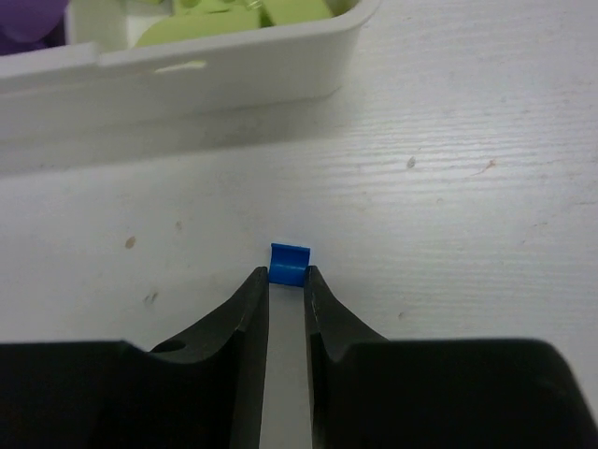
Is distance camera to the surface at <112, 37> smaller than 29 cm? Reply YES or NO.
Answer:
YES
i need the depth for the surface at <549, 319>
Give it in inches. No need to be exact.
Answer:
about 6 in
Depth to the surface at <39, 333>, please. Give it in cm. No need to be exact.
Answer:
about 17 cm
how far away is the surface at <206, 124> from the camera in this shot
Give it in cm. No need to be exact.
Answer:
about 17 cm
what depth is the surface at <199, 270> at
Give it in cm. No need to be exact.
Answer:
about 16 cm
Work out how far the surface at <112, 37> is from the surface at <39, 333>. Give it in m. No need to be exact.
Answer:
about 0.14 m
